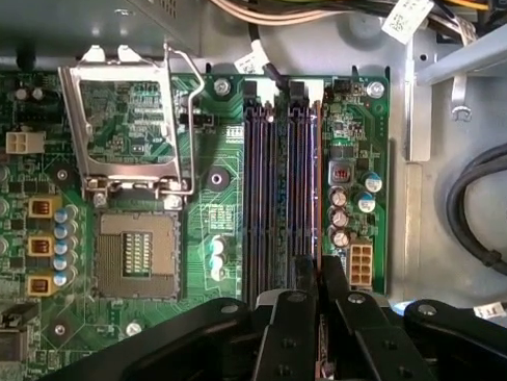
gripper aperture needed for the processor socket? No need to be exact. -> 41 millimetres
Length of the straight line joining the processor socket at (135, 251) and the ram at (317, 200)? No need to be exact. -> 91 millimetres
